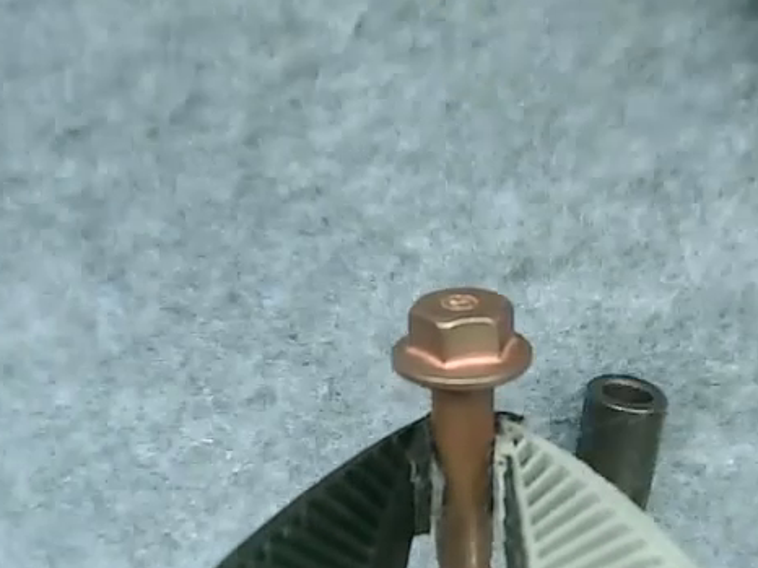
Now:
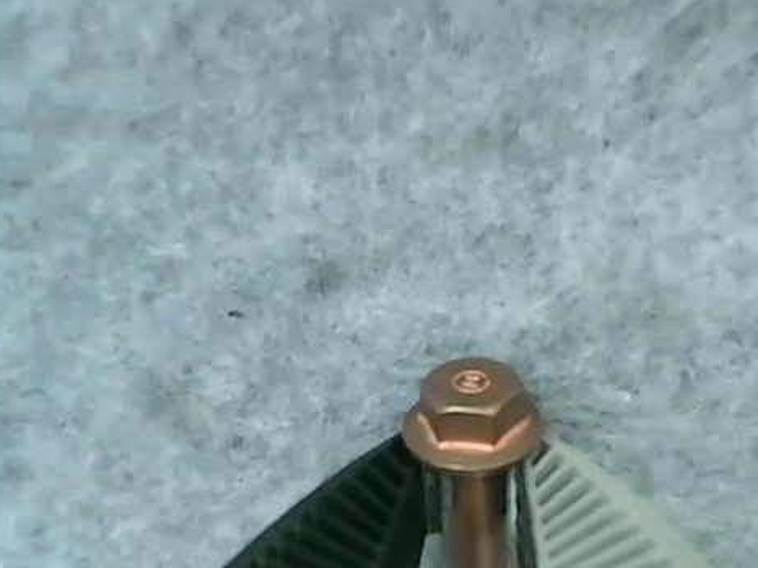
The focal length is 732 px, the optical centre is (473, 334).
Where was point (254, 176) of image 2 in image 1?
[475, 197]
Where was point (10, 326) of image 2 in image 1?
[290, 293]
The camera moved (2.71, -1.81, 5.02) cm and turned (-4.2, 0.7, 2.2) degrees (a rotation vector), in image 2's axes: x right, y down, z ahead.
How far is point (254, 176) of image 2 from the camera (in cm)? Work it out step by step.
Match in image 1: (475, 197)
Lens distortion: small
Corrected for the turn = (475, 197) rotated by (4.2, -0.7, -2.2) degrees = (460, 141)
Shift in x = 460 - 254 = 206 px
Pixels from centre = 460 - 473 = -13 px
Depth = (focal length · move right - pixels from centre · move ahead) / shift = (732 · 2.71 - (-13) · 5.02) / 206 = (1983.72 - (-65.26)) / 206 = 2048.98 / 206 = 9.9 cm
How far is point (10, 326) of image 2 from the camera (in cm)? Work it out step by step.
Match in image 1: (290, 293)
Lens distortion: small
Corrected for the turn = (290, 293) rotated by (4.2, -0.7, -2.2) degrees = (277, 246)
Shift in x = 277 - 10 = 267 px
Pixels from centre = 277 - 473 = -196 px
Depth = (focal length · move right - pixels from centre · move ahead) / shift = (732 · 2.71 - (-196) · 5.02) / 267 = (1983.72 - (-983.92)) / 267 = 2967.64 / 267 = 11.1 cm
